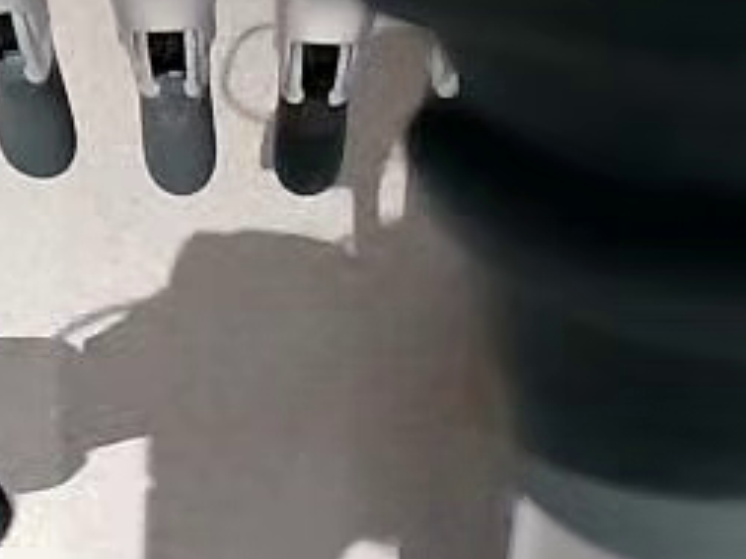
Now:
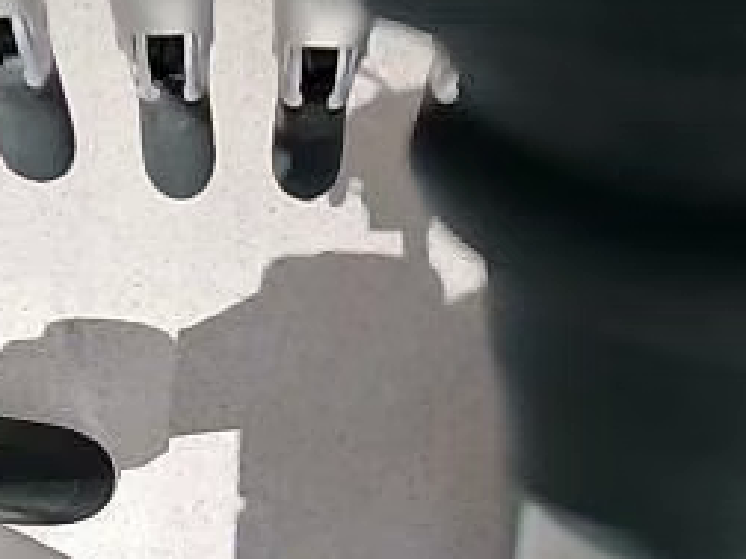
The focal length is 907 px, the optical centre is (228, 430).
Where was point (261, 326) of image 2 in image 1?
[149, 325]
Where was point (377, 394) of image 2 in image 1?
[277, 377]
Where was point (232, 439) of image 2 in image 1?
[136, 444]
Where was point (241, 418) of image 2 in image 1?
[142, 421]
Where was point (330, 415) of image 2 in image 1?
[232, 405]
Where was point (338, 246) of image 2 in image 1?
[216, 233]
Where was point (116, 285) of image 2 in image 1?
out of view
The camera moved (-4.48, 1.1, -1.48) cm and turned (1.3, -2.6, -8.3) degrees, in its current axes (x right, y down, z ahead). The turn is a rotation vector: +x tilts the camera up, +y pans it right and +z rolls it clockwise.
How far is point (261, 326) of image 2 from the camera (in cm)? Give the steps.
In image 1: (149, 325)
Lens distortion: small
Corrected for the turn = (149, 325) rotated by (-1.3, 2.6, 8.3) degrees = (205, 339)
Shift in x = 205 - 261 = -56 px
Pixels from centre = 205 - 228 = -23 px
Depth = (focal length * move right - pixels from centre * move ahead) / shift = (907 * (-4.48) - (-23) * (-1.48)) / (-56) = (-4063.36 - 34.04) / (-56) = -4097.4 / (-56) = 73.2 cm
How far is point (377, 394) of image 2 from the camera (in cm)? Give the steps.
In image 1: (277, 377)
Lens distortion: small
Corrected for the turn = (277, 377) rotated by (-1.3, 2.6, 8.3) degrees = (324, 408)
Shift in x = 324 - 377 = -53 px
Pixels from centre = 324 - 228 = 96 px
Depth = (focal length * move right - pixels from centre * move ahead) / shift = (907 * (-4.48) - 96 * (-1.48)) / (-53) = (-4063.36 - (-142.08)) / (-53) = -3921.28 / (-53) = 74.0 cm
